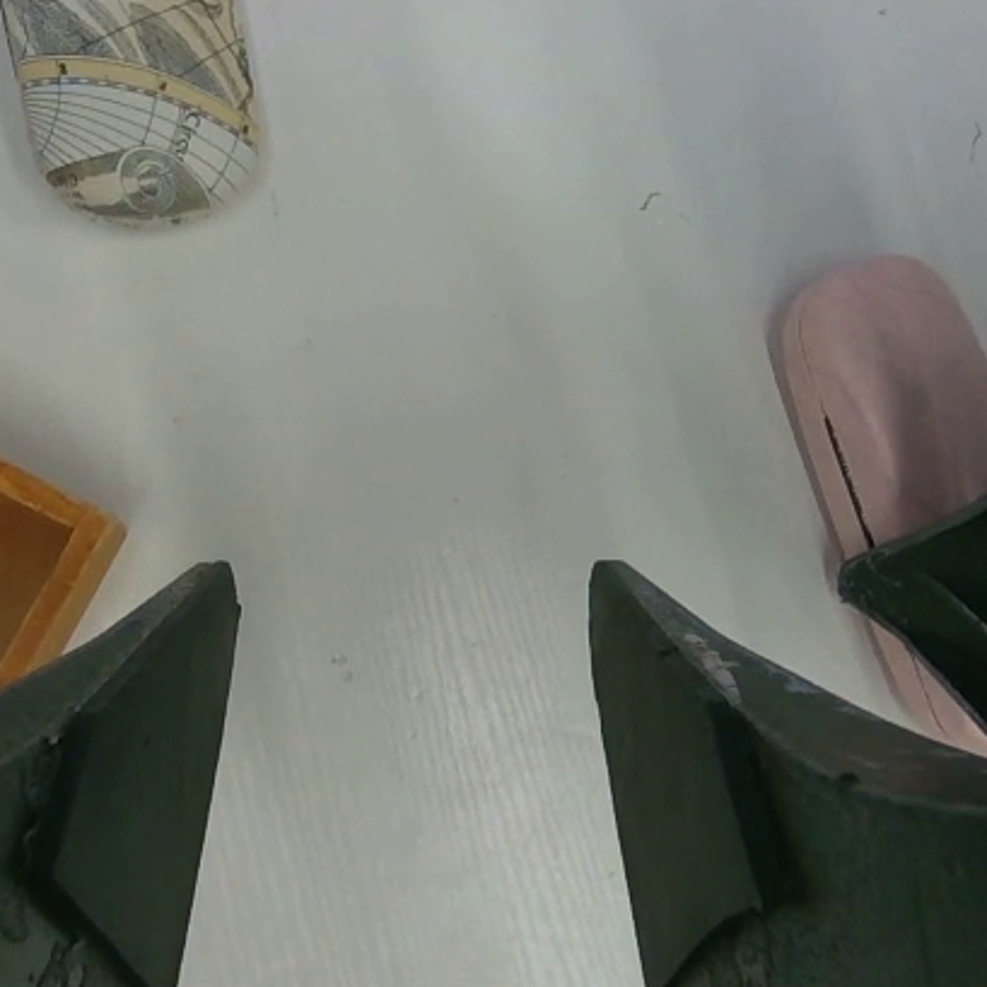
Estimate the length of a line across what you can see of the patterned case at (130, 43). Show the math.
Real size ≈ 5.9 cm
Opposite edges: (15, 66), (240, 23)
Size in the image = √((240 − 15)² + (66 − 23)²) = 229 px
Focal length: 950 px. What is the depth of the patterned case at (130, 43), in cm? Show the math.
Distance = focal length × real size / size in the image = 950 × 5.9 / 229 = 24.5 cm
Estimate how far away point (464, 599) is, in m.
0.275
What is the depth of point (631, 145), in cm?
30.8
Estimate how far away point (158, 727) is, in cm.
10.3
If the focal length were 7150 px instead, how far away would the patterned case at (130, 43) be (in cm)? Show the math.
Distance = focal length × real size / size in the image = 7150 × 5.9 / 229 = 184.2 cm
